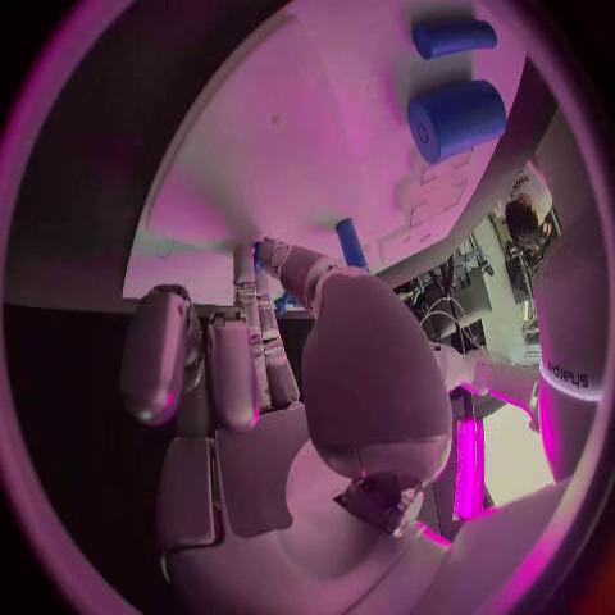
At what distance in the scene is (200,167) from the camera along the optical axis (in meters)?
0.06

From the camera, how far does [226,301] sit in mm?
230

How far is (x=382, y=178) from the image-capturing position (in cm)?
11.4

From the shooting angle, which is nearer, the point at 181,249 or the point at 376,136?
the point at 376,136

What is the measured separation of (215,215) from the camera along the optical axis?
0.09m

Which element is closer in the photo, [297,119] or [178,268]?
[297,119]

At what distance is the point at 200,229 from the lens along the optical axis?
93 mm

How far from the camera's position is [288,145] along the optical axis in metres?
0.07

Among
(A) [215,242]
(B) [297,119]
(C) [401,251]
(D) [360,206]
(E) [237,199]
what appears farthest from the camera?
(C) [401,251]

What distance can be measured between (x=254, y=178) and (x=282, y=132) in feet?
0.08

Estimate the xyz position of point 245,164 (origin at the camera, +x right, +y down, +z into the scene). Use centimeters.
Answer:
(-2.8, -5.6, 7.1)

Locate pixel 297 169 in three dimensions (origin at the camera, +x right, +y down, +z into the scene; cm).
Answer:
(-0.3, -6.1, 8.5)

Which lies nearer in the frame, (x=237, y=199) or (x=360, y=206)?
(x=237, y=199)

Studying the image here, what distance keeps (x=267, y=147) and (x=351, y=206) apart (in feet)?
0.28

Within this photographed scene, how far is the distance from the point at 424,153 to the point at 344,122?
0.05 meters

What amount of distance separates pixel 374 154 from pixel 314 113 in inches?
2.12

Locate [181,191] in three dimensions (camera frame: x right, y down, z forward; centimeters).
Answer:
(-6.1, -4.6, 6.6)

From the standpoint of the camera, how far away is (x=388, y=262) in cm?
31.8

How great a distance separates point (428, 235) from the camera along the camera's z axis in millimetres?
238

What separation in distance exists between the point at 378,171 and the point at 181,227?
13.8 centimetres

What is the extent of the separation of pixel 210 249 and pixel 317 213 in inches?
3.21

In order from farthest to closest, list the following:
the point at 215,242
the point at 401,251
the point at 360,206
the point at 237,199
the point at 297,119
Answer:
the point at 401,251
the point at 360,206
the point at 215,242
the point at 237,199
the point at 297,119

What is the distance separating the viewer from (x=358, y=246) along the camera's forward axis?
0.13m
